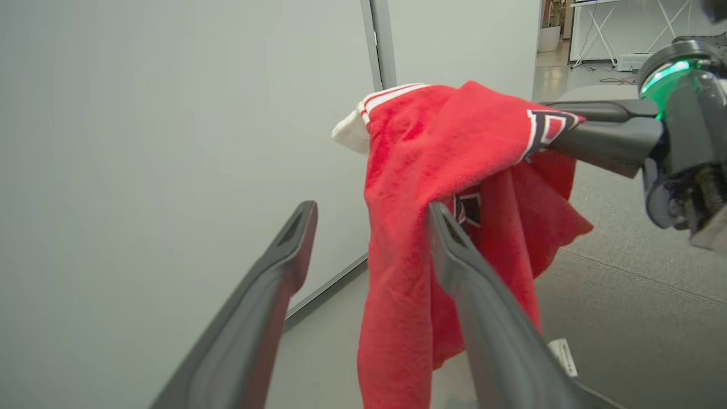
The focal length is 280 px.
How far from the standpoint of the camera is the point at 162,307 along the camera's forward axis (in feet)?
1.643

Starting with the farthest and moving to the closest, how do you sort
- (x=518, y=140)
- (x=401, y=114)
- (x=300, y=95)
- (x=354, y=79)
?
(x=354, y=79) > (x=300, y=95) > (x=401, y=114) > (x=518, y=140)

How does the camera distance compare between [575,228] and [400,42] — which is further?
[400,42]

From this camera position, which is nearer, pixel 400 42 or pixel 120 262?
pixel 120 262

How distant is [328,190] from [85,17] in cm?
50.5

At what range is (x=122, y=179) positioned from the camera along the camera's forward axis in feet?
1.362

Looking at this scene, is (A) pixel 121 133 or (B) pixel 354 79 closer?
(A) pixel 121 133

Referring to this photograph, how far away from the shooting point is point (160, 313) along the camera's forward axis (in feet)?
1.644

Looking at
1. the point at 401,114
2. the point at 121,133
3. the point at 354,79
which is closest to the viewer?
the point at 401,114

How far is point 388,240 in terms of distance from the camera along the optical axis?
136 mm

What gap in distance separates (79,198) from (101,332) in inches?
9.34

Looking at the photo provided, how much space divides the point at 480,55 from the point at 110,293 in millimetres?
1197

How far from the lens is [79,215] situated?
390 millimetres

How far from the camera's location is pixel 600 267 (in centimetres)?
35.7

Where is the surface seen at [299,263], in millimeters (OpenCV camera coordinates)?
(-19, 21, 83)

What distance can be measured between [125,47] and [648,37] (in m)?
3.926

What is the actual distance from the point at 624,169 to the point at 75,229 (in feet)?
2.043

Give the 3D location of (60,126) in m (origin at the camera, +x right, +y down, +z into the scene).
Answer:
(-0.411, -0.092, 0.350)

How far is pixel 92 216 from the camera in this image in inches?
15.80

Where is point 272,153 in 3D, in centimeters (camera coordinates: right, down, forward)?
(-18.8, -8.6, 57.2)

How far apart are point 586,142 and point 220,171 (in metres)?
0.535

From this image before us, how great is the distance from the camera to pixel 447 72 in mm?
884

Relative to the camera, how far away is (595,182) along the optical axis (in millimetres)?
453
